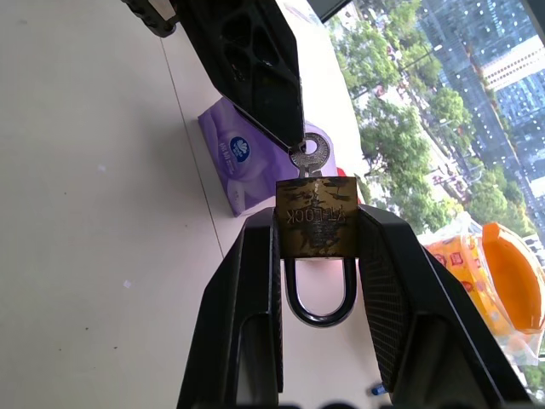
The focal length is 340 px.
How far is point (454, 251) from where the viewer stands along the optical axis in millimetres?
376

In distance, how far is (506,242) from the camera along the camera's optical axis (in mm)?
371

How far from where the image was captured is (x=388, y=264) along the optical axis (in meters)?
0.07

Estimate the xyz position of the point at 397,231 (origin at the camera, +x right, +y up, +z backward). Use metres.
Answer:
(0.029, -0.006, -0.076)

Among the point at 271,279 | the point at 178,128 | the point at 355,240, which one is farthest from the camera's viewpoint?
the point at 178,128

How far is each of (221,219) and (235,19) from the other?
0.25m

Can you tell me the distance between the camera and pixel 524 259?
37.2cm

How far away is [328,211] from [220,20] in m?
0.07

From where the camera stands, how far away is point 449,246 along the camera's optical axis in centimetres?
38.1

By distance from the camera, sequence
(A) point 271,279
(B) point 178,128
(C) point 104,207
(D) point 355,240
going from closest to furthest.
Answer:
(A) point 271,279 < (D) point 355,240 < (C) point 104,207 < (B) point 178,128

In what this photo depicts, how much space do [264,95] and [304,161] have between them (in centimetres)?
2.4

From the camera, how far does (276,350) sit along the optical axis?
65 mm

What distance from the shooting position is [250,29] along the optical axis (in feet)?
0.32

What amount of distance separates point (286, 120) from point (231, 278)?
59 millimetres

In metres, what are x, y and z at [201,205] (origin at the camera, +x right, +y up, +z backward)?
(-0.064, -0.001, -0.321)

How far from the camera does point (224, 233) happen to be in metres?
0.33

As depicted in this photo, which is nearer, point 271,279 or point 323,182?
point 271,279

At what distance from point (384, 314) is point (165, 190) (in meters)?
0.26

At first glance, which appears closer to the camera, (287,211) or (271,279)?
(271,279)

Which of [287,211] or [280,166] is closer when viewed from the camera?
[287,211]

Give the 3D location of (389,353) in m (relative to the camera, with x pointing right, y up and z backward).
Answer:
(0.025, -0.030, -0.068)

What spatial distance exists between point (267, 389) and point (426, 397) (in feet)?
0.10

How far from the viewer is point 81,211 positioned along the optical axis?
0.23 m
